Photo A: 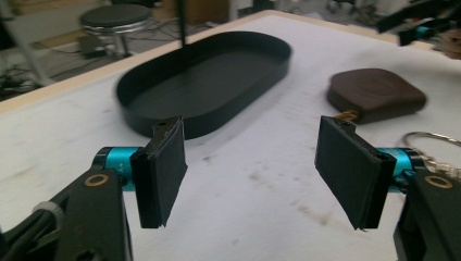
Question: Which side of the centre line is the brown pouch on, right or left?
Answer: right

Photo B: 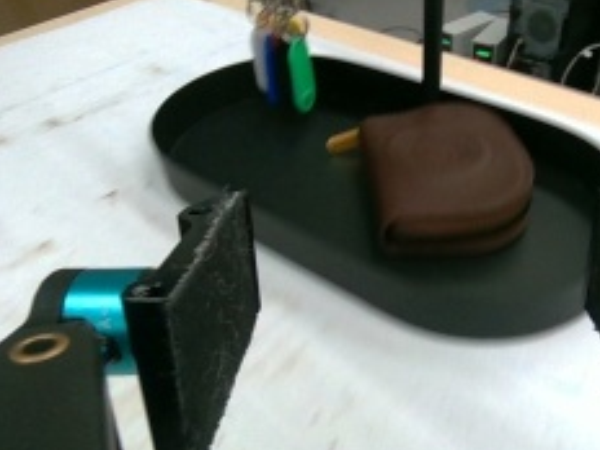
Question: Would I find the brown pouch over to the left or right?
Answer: right

